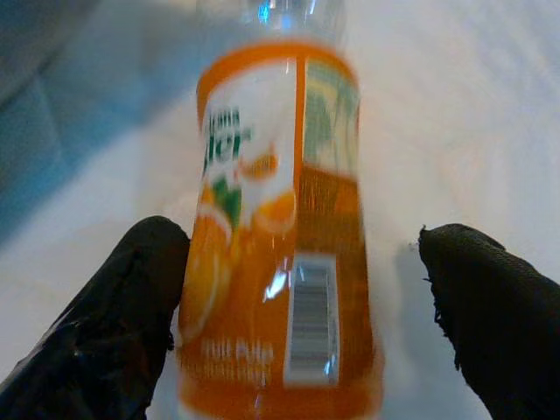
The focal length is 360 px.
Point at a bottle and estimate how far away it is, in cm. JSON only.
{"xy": [281, 343], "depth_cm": 7.3}
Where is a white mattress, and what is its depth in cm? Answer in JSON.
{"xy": [459, 74], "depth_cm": 16.9}
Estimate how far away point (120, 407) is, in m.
0.062
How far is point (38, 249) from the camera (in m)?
0.112
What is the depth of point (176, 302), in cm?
8.3
